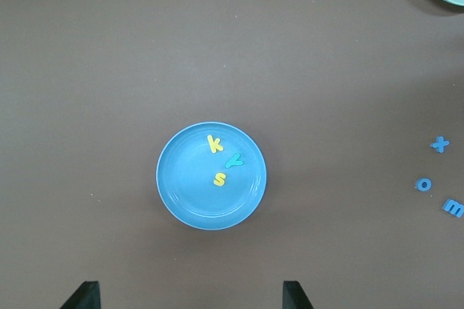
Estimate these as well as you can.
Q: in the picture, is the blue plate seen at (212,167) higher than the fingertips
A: yes
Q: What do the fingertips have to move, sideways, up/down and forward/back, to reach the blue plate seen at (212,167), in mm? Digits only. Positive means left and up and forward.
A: (-10, +32, +410)
